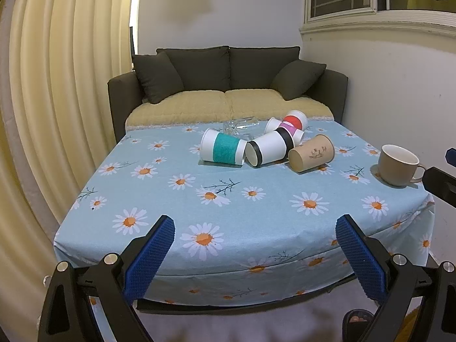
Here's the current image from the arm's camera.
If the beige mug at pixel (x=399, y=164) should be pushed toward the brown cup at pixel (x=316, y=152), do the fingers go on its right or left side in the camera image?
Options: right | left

right

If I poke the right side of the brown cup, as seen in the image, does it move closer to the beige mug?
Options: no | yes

no

